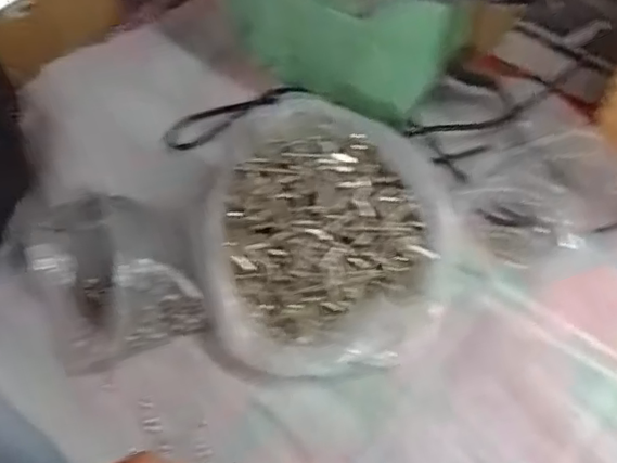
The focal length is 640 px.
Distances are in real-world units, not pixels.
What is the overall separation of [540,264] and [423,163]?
110mm

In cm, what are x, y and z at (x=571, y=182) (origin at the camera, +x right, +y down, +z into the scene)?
(18.6, -3.3, 44.0)

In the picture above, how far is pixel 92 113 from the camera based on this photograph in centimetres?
52.6

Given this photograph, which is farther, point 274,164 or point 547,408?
point 274,164

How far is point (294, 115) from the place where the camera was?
476 millimetres

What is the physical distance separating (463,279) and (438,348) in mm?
54

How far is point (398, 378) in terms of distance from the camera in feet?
1.355

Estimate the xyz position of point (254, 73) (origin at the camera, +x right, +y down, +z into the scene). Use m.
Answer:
(-0.040, -0.123, 0.541)

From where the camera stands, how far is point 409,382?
411 mm

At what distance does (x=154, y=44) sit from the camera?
554 millimetres

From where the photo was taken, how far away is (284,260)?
444 millimetres

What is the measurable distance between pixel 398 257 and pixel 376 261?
0.051ft

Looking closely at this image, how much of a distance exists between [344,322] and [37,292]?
0.211 meters

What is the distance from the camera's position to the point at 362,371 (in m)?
0.408

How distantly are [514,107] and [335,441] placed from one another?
27.3cm

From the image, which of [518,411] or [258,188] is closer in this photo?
[518,411]

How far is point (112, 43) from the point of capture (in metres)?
0.557

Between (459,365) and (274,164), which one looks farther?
(274,164)

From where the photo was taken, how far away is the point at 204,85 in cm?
53.9

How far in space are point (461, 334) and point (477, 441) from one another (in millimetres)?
72

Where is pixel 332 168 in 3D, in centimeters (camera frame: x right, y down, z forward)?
(1.9, -4.2, 45.6)
